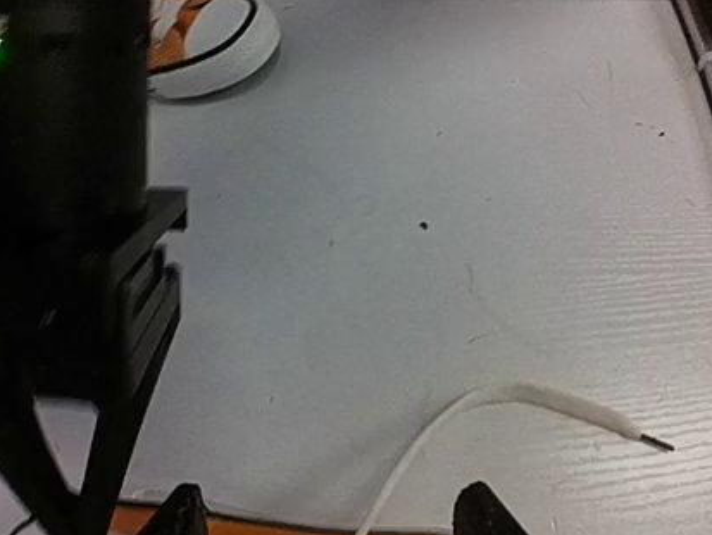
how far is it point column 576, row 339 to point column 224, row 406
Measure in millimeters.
175 millimeters
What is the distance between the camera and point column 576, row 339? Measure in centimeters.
26.3 centimeters
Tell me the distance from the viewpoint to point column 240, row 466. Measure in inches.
10.8 inches
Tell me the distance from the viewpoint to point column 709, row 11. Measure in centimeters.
29.6 centimeters
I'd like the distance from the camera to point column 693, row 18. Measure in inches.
11.9 inches
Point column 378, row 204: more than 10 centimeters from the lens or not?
yes
